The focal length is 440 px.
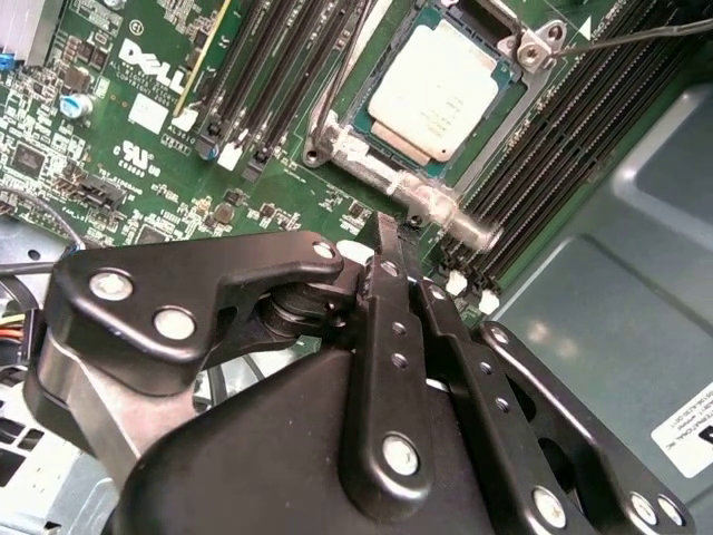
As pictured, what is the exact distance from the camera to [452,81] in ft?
0.570

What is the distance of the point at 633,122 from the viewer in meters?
0.191

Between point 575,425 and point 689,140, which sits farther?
point 689,140

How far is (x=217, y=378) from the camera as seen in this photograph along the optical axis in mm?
187

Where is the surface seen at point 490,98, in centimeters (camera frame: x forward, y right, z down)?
(17.7, 5.5, -6.7)

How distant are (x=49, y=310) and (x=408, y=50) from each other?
5.91 inches

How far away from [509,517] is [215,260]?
2.69 inches

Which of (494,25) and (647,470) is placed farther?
(494,25)

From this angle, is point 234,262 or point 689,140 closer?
point 234,262

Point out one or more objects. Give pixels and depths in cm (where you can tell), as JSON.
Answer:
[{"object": "cpu cover", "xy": [335, 144], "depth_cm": 18.5}, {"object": "thin wire lever", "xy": [635, 37]}, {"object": "green motherboard", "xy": [146, 146], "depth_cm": 18.7}]

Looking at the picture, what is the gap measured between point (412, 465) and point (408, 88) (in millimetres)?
149

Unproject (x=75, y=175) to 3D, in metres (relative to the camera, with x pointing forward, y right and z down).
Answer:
(0.190, -0.122, -0.039)

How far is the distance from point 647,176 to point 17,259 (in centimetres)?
30.2

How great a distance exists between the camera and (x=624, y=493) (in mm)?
82

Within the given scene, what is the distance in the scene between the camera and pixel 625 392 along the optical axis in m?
0.147

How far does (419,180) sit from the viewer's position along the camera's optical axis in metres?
0.194

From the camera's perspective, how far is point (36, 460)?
18.2 centimetres

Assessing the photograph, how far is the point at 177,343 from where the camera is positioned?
67 millimetres
